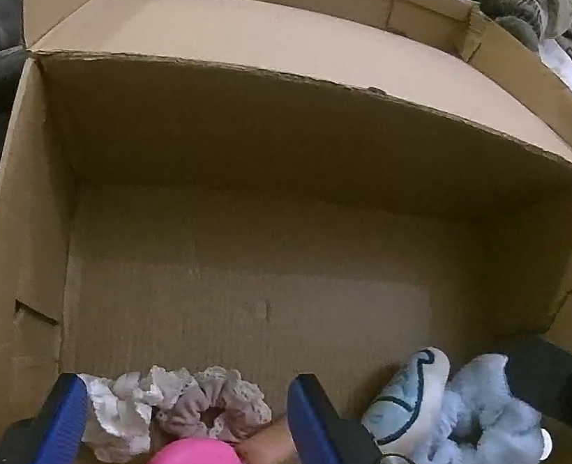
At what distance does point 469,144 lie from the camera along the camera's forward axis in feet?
0.594

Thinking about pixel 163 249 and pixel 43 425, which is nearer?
pixel 43 425

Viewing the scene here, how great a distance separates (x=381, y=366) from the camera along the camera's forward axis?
0.763ft

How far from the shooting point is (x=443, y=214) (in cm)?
27.0

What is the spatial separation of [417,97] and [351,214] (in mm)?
102

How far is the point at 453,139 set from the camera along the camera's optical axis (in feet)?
0.587

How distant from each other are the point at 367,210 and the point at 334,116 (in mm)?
104

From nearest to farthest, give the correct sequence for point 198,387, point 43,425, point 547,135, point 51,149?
1. point 43,425
2. point 51,149
3. point 198,387
4. point 547,135

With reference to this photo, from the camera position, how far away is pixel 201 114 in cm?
16.1

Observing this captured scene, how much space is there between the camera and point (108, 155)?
0.187 meters

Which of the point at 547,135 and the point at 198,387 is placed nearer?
the point at 198,387

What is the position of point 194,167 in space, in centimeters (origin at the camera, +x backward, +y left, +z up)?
(-20.5, 4.4, 3.2)

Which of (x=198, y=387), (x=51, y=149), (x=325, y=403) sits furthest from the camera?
(x=198, y=387)

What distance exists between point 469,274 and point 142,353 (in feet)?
0.699

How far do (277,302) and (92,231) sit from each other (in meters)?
0.104

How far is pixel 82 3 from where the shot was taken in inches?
7.30

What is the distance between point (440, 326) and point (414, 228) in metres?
0.063

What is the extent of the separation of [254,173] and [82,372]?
0.131 metres

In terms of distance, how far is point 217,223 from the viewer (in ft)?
0.744

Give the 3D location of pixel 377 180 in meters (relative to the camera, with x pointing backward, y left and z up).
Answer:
(-0.223, -0.049, 0.027)

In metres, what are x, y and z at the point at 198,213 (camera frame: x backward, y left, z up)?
(-0.225, 0.046, 0.010)

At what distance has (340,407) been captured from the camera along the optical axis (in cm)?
21.8
